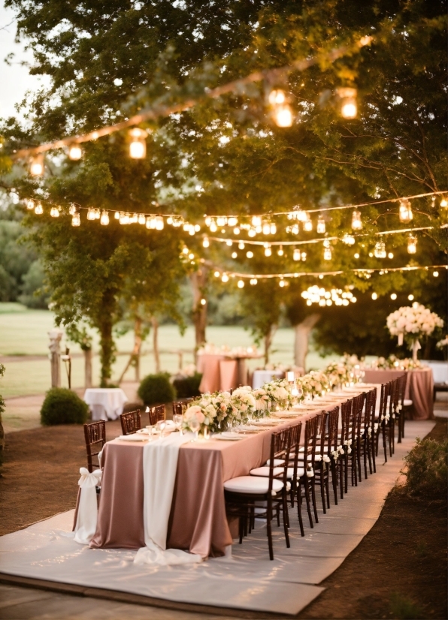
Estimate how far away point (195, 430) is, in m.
6.438
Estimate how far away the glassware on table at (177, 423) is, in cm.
690.2
